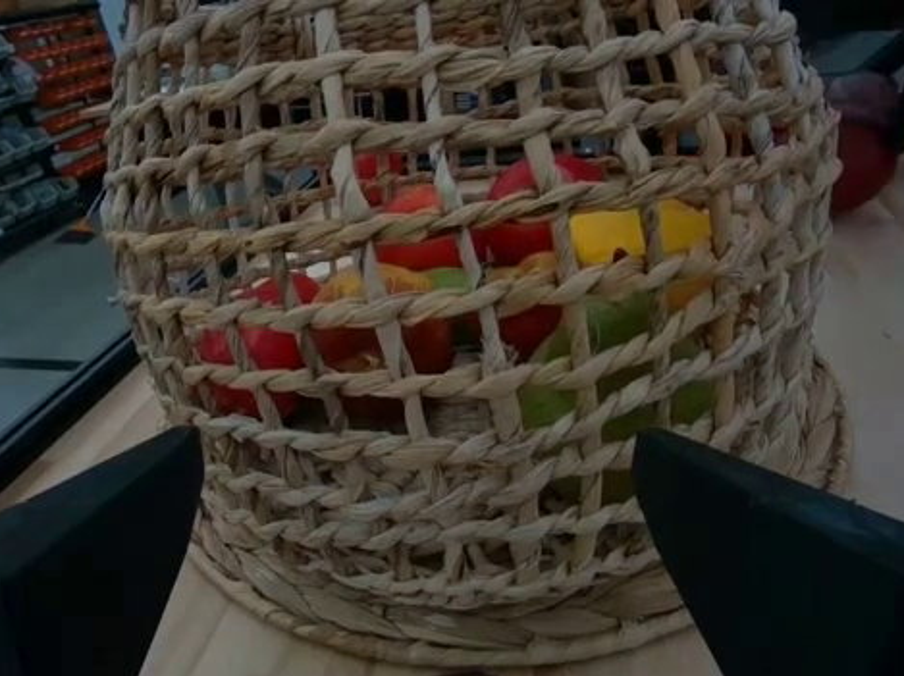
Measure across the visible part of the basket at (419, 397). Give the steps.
True span ~ 25.0 cm
Opposite edges: (133, 333), (810, 333)
Span in pixels = 810 - 133 = 677 px
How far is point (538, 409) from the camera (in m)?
0.189
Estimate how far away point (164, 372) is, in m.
0.234
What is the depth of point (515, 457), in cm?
18.6
